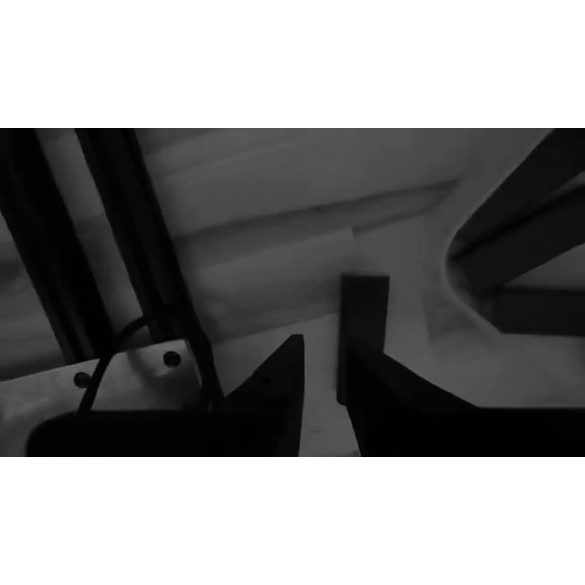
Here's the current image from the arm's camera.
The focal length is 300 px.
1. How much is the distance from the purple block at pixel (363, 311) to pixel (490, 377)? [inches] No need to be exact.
Around 4 inches.
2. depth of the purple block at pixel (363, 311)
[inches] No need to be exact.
Maybe 6 inches.
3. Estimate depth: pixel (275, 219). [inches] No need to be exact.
The depth is 6 inches.
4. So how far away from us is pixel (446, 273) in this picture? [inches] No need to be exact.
Its depth is about 7 inches.
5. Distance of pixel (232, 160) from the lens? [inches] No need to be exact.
The camera is 6 inches from pixel (232, 160).
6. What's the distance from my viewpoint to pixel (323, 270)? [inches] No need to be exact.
Roughly 7 inches.
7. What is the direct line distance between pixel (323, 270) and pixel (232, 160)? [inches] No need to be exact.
Approximately 3 inches.
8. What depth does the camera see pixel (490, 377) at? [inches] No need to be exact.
Close to 7 inches.
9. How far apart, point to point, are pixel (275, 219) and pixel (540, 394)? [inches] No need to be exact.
Straight line: 7 inches.
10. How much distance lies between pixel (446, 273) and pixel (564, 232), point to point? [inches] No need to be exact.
Close to 2 inches.
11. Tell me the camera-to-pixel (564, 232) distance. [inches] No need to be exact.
Somewhere near 6 inches.
